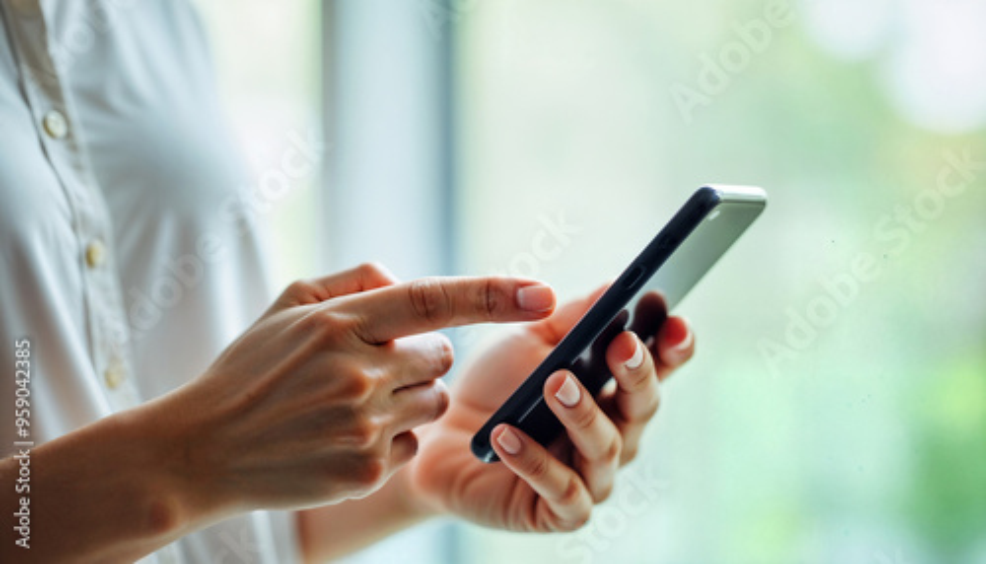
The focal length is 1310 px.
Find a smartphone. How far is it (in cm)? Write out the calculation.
Position in the image: (633, 304)
Edge pixels: (480, 458), (748, 186)
Size in pixels = sqrt((748 - 480)**2 + (458 - 186)**2) = 382 px
Real size ~ 14.3 cm
Depth = focal length * real size / size in pixels = 1310 * 14.3 / 382 = 49.0 cm
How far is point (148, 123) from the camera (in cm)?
55.7
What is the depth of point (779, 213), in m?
0.697
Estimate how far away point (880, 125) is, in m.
0.653
